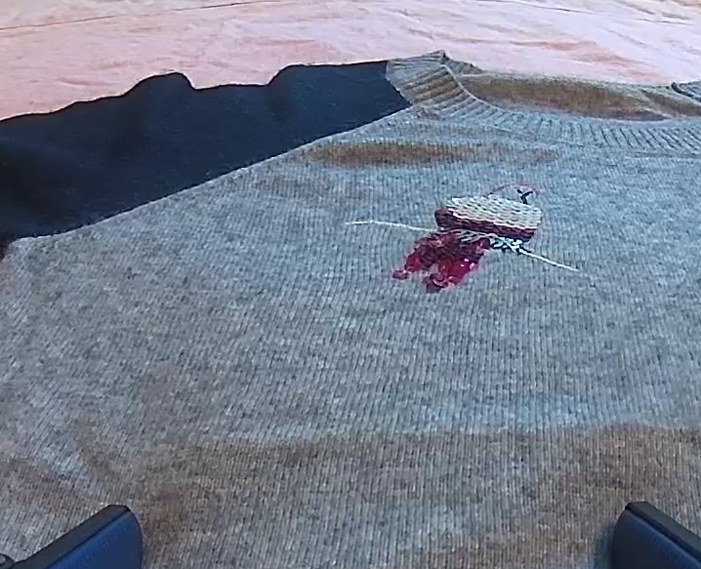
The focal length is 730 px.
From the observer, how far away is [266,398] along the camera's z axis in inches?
6.80

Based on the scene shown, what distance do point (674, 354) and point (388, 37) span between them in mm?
312

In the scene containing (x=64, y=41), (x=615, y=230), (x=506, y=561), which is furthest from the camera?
(x=64, y=41)

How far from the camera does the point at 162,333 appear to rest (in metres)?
0.193

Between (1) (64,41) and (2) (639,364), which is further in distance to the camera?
(1) (64,41)

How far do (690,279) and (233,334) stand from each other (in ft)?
0.463

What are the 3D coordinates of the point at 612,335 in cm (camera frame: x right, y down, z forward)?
(7.2, 1.3, 19.3)

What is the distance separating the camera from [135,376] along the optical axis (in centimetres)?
18.0

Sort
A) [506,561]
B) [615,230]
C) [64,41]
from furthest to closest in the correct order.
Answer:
[64,41] → [615,230] → [506,561]

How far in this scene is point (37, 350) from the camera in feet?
0.609

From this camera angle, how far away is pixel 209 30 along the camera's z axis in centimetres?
45.5

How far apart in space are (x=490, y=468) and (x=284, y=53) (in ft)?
1.044

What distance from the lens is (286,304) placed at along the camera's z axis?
203 mm

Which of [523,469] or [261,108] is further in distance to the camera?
[261,108]

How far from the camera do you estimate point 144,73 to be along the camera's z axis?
0.387m

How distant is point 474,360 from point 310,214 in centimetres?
8.9

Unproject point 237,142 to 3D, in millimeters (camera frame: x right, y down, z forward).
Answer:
(-46, -58, 293)

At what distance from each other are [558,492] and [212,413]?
81mm

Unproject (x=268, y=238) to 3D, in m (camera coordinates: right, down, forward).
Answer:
(-0.026, -0.015, 0.233)

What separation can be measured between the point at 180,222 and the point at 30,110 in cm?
17.0

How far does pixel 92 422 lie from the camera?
0.550 feet

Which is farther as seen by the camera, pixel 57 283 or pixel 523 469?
pixel 57 283

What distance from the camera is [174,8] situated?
513 mm
